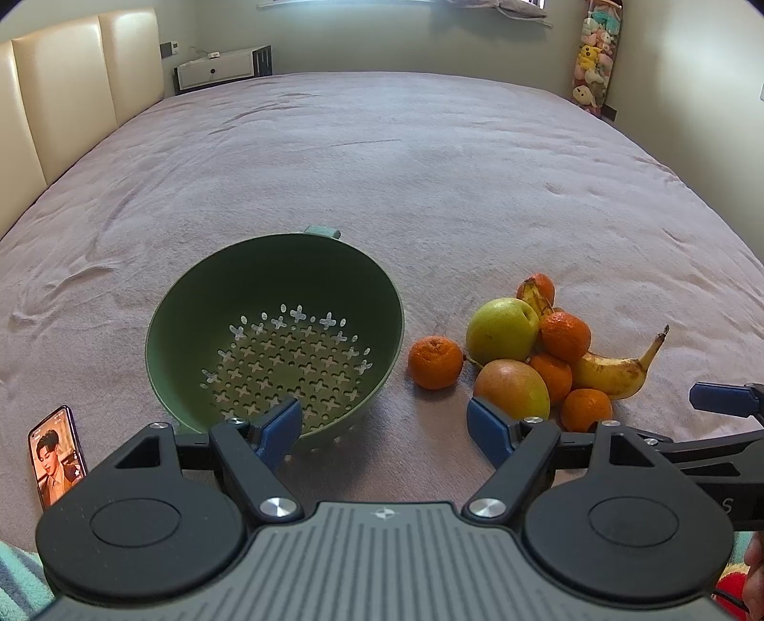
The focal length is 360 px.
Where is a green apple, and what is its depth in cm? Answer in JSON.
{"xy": [502, 328], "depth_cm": 28.5}
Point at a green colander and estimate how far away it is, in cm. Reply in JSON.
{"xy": [301, 315], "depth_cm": 34.7}
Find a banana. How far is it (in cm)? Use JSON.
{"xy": [621, 378], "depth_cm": 26.0}
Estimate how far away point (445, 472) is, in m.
0.251
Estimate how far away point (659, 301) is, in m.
0.377
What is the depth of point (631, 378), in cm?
25.5
